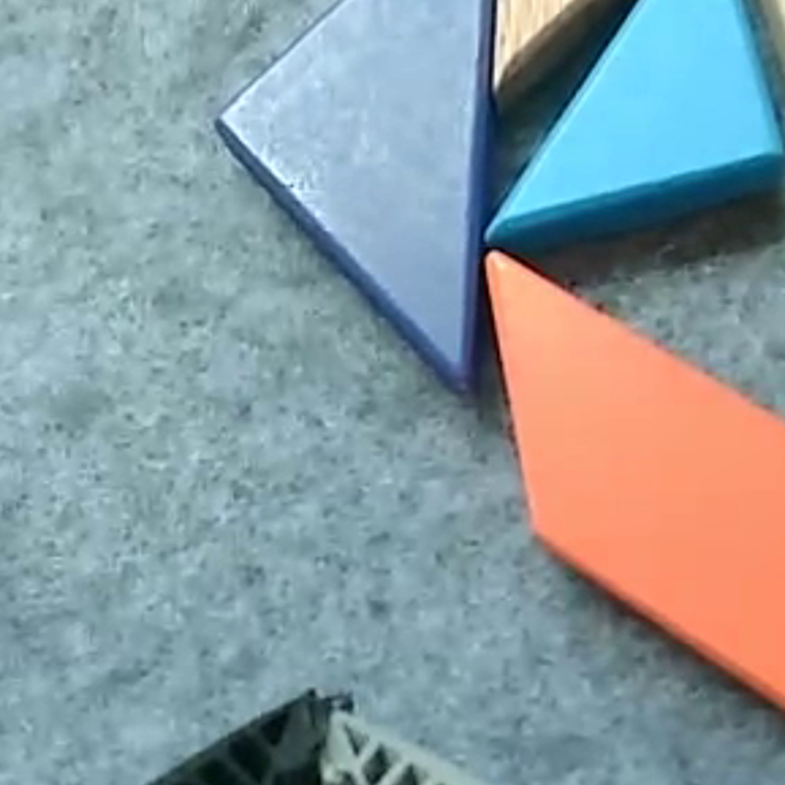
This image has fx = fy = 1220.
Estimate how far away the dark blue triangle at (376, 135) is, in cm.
15.1
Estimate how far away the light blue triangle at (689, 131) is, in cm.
13.9
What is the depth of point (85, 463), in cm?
16.0
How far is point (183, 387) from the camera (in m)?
0.158
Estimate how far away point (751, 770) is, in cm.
13.5
